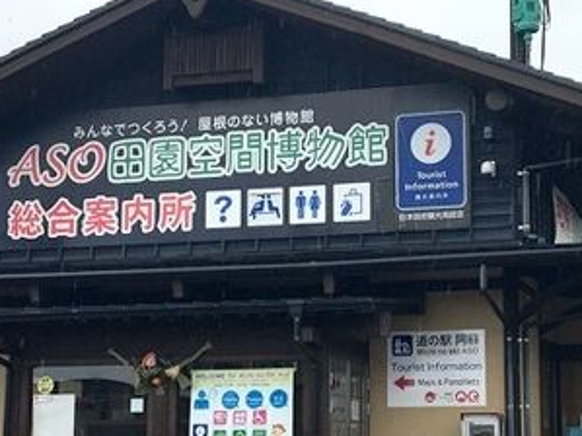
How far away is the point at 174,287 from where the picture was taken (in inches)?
511

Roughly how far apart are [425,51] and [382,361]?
11.8 ft

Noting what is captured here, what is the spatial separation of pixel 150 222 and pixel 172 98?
5.24 feet

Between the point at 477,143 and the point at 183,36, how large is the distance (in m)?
3.98

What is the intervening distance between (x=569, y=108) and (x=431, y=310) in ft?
9.21

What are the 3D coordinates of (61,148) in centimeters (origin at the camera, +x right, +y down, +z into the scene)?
(-286, -86, 1484)

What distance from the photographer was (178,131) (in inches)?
566

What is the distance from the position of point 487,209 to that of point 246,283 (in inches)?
112

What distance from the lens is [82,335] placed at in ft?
42.1

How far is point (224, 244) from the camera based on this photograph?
13.9 meters

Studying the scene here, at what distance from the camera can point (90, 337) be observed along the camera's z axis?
12.8 metres

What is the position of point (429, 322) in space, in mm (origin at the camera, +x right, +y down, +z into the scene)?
(1589, 1200, 13101)

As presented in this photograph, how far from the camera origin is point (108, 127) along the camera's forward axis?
14710 mm

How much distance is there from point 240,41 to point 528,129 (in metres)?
3.70

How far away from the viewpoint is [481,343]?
12.8 m

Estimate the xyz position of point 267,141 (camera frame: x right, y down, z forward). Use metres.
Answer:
(-0.27, -0.92, 13.94)

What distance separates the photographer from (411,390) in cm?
1312

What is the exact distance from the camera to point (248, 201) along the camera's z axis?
1392 centimetres
